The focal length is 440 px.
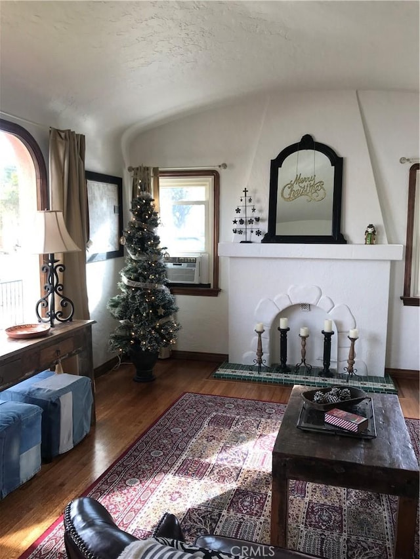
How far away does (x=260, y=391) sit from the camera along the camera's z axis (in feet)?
13.9

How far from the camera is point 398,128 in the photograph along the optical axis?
14.4 ft

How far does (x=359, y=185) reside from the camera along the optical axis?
4.46 metres

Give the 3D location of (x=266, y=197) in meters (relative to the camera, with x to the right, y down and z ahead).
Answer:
(0.60, -0.87, 4.73)

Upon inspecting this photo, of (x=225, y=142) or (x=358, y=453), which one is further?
(x=225, y=142)

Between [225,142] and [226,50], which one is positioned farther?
[225,142]

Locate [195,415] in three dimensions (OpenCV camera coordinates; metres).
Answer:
(-0.12, 1.13, 3.68)

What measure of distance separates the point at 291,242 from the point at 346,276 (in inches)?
25.9

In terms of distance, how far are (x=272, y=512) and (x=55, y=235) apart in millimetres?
2214

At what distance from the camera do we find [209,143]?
4910 millimetres

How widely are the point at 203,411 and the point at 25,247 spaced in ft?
6.36

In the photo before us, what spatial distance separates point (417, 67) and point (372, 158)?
1.03 m

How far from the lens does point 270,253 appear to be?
4648 mm

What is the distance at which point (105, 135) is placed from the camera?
4.57 m

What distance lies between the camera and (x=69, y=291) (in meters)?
3.82

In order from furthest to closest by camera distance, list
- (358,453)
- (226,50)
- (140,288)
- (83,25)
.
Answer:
(140,288) → (226,50) → (83,25) → (358,453)

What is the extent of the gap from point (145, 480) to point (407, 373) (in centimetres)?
308

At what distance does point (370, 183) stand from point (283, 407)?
2.35m

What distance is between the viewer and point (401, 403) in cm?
399

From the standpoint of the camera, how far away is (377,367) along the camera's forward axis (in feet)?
14.9

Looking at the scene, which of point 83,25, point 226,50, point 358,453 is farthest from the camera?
point 226,50

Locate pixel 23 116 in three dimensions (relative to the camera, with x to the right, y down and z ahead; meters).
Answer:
(-1.44, -1.25, 3.42)
